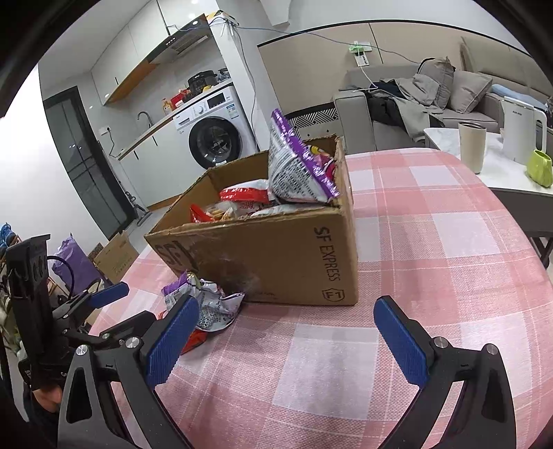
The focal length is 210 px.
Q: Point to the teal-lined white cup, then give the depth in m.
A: I can't spot any teal-lined white cup.
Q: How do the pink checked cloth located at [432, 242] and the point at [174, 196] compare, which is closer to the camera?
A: The pink checked cloth located at [432, 242]
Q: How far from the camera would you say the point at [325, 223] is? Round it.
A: 0.15 meters
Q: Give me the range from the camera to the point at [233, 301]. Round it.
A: 0.22 meters
